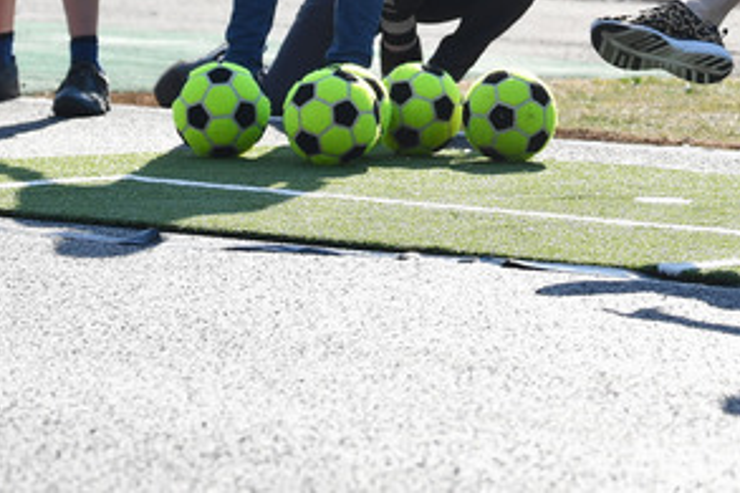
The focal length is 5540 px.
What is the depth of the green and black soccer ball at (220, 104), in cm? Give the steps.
Edges: (171, 109), (270, 109)
Physical size ≈ 24.6 cm
Apparent size = 270 − 171 = 99 px
Distance = focal length × physical size / apparent size = 5540 × 24.6 / 99 = 1376.6 cm
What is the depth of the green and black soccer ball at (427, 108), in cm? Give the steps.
Edges: (418, 62), (418, 155)
Physical size ≈ 23.9 cm
Apparent size = 155 − 62 = 93 px
Distance = focal length × physical size / apparent size = 5540 × 23.9 / 93 = 1423.7 cm
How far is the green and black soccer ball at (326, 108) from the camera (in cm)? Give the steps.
Edges: (282, 113), (381, 113)
Physical size ≈ 24.6 cm
Apparent size = 381 − 282 = 99 px
Distance = focal length × physical size / apparent size = 5540 × 24.6 / 99 = 1376.6 cm
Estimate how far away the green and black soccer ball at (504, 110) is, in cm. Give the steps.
Edges: (462, 116), (557, 116)
Physical size ≈ 24.0 cm
Apparent size = 557 − 462 = 95 px
Distance = focal length × physical size / apparent size = 5540 × 24.0 / 95 = 1399.6 cm
